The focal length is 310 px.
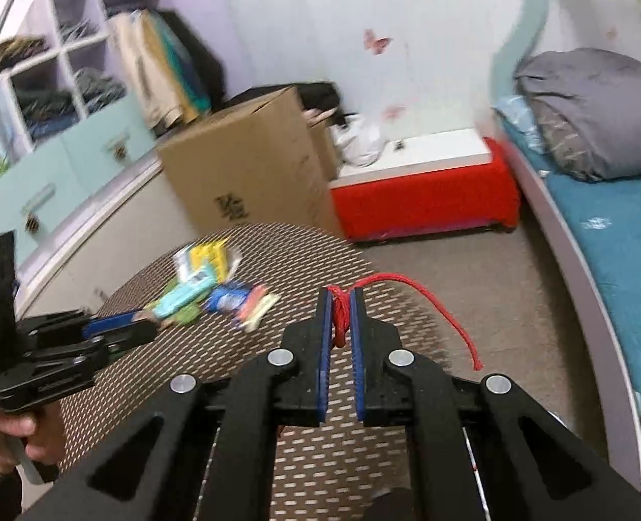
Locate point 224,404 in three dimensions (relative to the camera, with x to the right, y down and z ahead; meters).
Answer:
(-0.025, 0.037, 0.072)

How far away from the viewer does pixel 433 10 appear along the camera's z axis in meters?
0.942

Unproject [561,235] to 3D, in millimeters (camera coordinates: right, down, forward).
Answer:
(656, -45, 673)

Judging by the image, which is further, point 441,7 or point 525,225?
point 525,225

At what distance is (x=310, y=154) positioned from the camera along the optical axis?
3.549 feet

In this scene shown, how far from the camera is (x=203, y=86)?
1060 mm

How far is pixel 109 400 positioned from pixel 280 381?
0.397 m

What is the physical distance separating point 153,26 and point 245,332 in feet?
4.172

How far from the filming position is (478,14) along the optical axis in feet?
2.920

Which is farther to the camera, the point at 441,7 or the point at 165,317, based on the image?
the point at 441,7

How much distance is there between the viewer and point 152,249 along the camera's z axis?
95.3 centimetres

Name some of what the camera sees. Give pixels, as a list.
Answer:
- red string [418,285]

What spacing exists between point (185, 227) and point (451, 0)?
1.436 meters

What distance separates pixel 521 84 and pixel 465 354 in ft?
3.575

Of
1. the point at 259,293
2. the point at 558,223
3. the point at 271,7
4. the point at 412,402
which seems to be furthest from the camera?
the point at 271,7

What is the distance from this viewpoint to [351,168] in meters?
1.301

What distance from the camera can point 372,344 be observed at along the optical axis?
89mm

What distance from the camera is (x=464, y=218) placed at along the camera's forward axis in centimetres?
122.8
